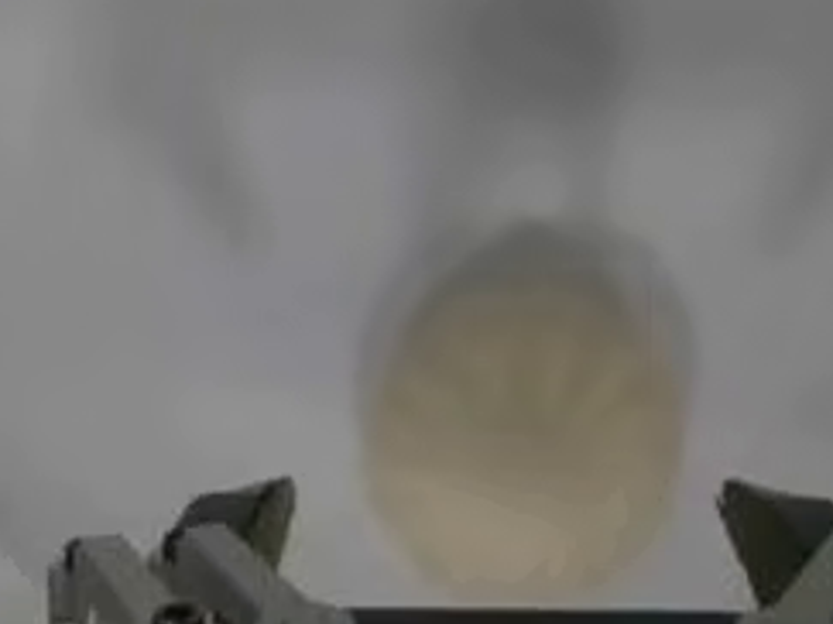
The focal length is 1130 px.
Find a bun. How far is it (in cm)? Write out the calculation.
Pixel: (526, 416)
Edge pixels: (361, 408), (687, 408)
Size in the image = 687 - 361 = 326 px
True size: about 8.6 cm
Distance from the camera = focal length * true size / size in the image = 1130 * 8.6 / 326 = 29.8 cm
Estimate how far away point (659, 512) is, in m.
0.299
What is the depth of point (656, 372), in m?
0.299
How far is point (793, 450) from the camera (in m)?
0.302
